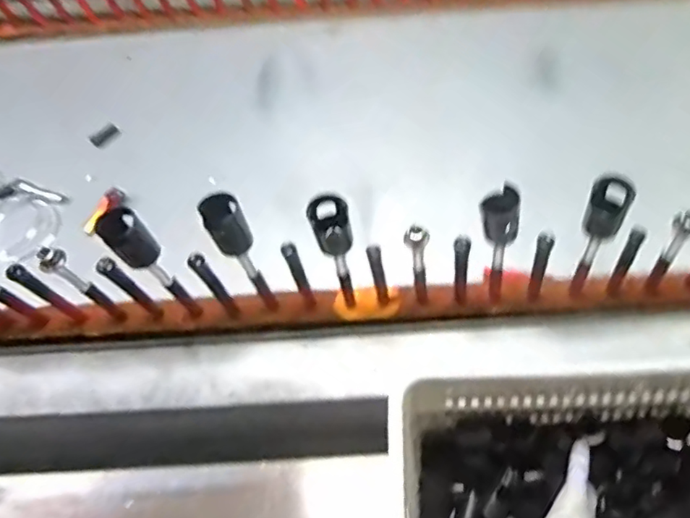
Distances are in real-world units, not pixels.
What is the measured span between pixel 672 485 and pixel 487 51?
754mm

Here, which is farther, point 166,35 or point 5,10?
point 5,10

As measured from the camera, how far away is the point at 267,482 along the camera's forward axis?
2.903ft

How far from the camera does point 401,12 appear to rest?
1.084 meters

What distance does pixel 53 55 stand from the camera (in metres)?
1.213

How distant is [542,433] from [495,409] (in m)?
0.101

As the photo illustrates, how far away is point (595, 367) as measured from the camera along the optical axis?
64.9 cm

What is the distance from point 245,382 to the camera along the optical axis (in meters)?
0.783

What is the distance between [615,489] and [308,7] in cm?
103.5

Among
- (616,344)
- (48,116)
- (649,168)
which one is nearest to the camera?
(616,344)

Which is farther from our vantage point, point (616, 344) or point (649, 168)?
point (649, 168)

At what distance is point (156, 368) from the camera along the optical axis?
81.5 centimetres

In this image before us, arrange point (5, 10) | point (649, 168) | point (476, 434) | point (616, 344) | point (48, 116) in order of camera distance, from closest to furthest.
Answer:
point (616, 344) < point (476, 434) < point (649, 168) < point (48, 116) < point (5, 10)

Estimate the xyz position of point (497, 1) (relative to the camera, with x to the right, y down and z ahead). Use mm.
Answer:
(311, -519, 1097)

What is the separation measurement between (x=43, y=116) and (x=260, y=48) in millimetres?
422

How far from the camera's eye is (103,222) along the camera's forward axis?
0.633m

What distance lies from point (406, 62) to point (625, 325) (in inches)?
24.66

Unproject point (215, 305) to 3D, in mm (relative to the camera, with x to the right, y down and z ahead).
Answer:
(-175, 65, 810)

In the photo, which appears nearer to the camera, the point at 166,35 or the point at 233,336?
the point at 233,336

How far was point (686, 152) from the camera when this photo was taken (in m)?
0.867

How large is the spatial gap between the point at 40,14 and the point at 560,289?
4.120 ft

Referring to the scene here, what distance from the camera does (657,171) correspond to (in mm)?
881

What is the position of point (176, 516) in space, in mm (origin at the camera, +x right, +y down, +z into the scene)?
(-250, 389, 890)
